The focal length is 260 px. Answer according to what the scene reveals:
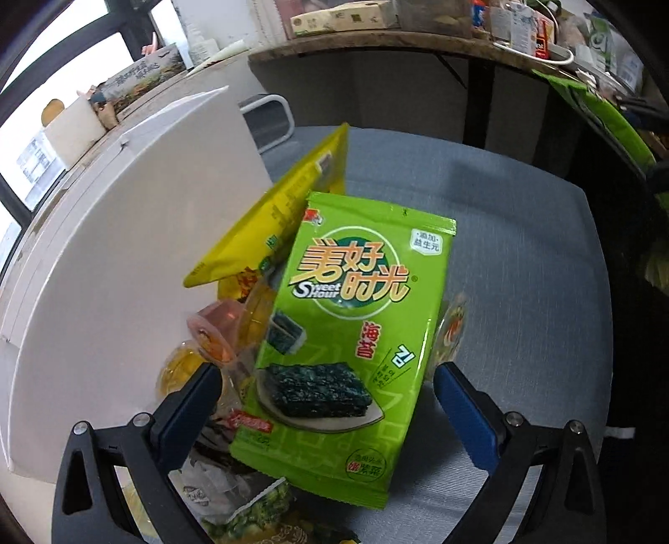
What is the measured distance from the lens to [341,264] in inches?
4.66

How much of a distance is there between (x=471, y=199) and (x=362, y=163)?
4.51 inches

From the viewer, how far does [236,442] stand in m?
0.108

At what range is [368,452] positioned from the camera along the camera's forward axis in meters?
0.096

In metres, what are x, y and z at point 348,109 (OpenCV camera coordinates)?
(0.088, -0.830, 0.978)

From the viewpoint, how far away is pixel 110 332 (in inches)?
3.88

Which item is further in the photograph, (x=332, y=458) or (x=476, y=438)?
(x=332, y=458)

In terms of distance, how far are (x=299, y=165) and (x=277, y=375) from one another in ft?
0.351

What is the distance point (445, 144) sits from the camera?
0.242 m

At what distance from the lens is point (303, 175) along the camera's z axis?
5.06 inches

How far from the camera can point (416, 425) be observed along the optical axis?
12.2 centimetres

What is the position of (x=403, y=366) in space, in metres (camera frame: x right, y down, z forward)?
(0.032, 0.033, 0.104)

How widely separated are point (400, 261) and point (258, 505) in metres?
0.142

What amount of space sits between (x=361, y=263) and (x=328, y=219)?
2.8 cm

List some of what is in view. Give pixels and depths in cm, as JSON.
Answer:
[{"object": "white box", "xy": [126, 260], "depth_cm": 10.2}, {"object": "yellow bag", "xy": [284, 222], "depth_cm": 13.0}]

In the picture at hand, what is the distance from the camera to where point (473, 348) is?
136mm

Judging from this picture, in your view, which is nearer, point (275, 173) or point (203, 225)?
point (203, 225)

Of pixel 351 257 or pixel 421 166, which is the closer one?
pixel 351 257
